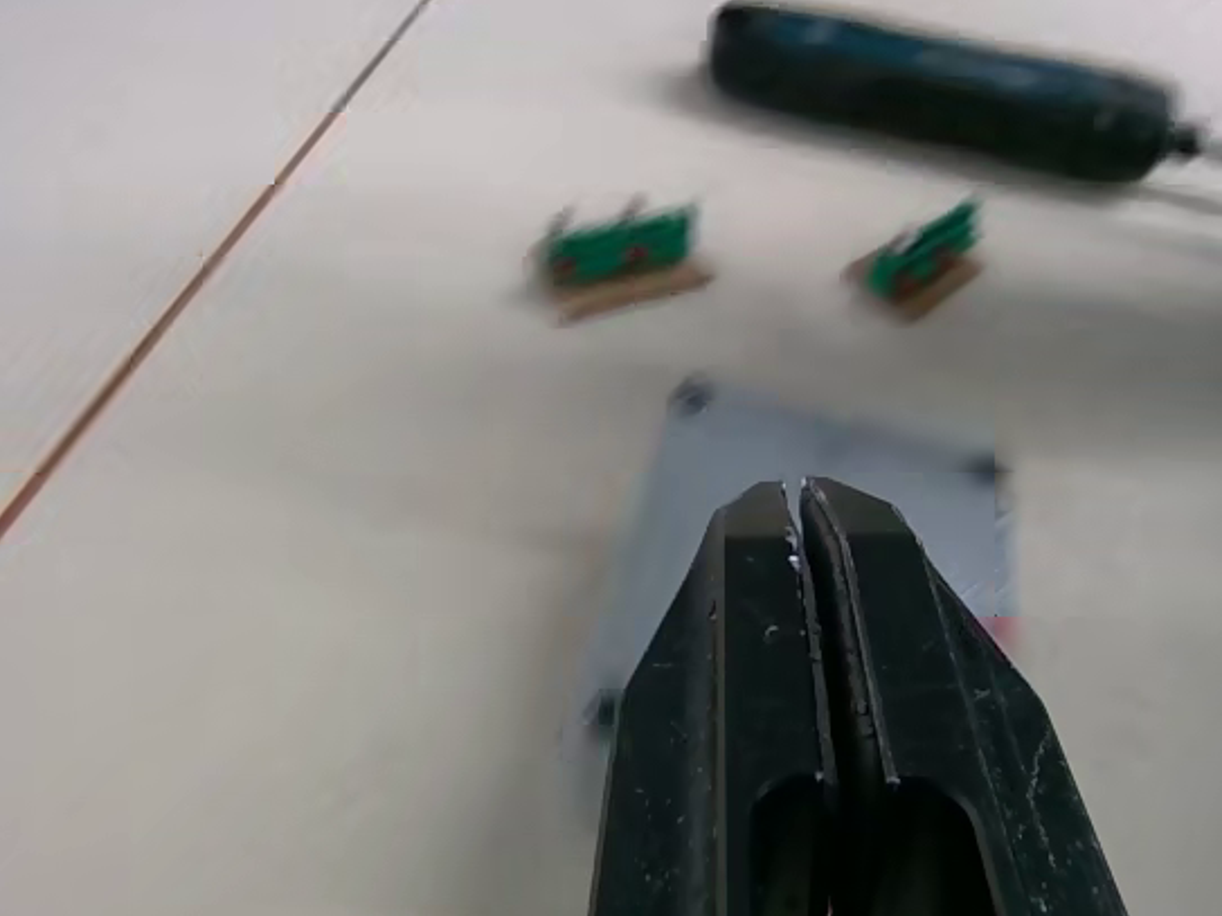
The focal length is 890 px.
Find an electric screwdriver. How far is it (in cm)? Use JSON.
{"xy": [946, 93], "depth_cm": 31.3}
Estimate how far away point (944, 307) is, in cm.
28.6
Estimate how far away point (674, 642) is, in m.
0.069
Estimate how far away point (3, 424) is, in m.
0.225
